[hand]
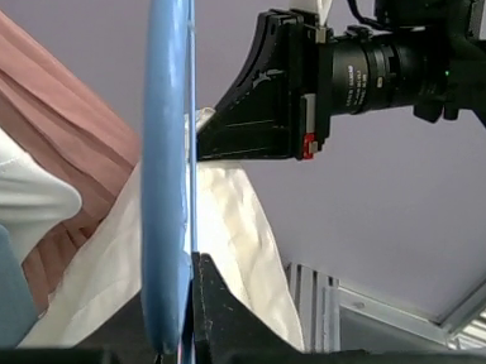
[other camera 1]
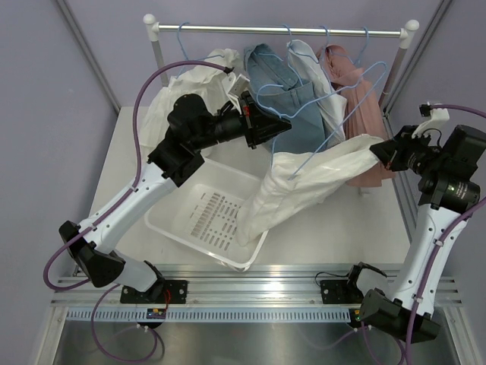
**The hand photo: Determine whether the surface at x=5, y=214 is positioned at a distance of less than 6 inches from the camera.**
no

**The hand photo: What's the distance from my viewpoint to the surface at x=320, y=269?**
34.7 inches

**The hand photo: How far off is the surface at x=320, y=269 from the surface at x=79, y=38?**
21.6 inches

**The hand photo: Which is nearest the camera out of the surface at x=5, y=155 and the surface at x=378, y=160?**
the surface at x=5, y=155

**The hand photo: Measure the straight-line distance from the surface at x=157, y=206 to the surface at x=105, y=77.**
27.3 inches

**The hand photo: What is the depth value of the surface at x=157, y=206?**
2.4 inches

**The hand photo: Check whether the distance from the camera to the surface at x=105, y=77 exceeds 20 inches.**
yes

